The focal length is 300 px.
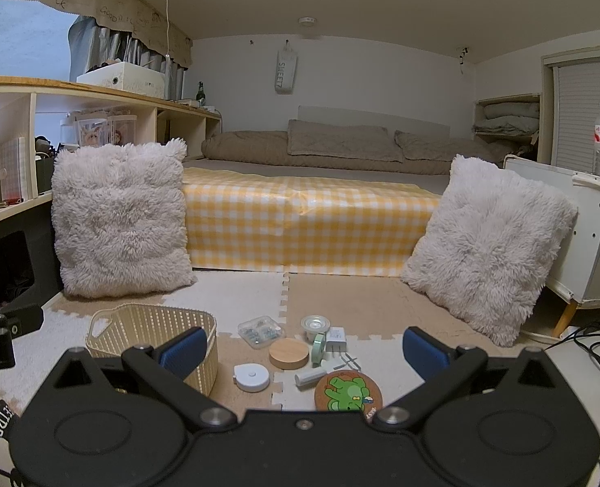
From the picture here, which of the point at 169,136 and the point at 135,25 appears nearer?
the point at 135,25

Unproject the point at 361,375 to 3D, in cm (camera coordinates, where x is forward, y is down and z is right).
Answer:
(40.7, 19.3, 8.9)

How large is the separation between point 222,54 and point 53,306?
2098 millimetres

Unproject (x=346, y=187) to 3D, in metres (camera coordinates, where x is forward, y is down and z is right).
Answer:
(0.861, -0.162, 0.134)

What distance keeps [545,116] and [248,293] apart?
191.9 centimetres

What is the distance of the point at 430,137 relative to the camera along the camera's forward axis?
2019mm

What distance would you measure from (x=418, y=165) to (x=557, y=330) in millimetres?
1519

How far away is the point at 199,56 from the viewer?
1923 mm

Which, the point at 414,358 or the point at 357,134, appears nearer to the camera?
the point at 414,358

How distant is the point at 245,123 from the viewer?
2.103 m

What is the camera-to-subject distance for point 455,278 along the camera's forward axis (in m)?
0.607

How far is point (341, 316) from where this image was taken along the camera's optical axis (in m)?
0.626

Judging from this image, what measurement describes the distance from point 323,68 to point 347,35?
32.8cm

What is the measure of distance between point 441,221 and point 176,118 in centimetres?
168.2

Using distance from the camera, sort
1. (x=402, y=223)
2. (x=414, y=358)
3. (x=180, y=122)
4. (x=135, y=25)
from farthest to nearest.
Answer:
(x=180, y=122) → (x=135, y=25) → (x=402, y=223) → (x=414, y=358)

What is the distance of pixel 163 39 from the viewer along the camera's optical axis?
1.447 m

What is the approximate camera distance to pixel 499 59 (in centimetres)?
156.4

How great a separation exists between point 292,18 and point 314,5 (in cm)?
25.7

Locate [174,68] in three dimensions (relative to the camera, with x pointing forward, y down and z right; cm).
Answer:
(174.5, -123.9, -89.0)

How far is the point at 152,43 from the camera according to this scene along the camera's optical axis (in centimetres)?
131.8

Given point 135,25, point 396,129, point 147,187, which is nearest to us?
point 147,187

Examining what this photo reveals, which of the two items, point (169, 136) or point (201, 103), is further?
point (201, 103)

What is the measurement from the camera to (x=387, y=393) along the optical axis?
40.8cm
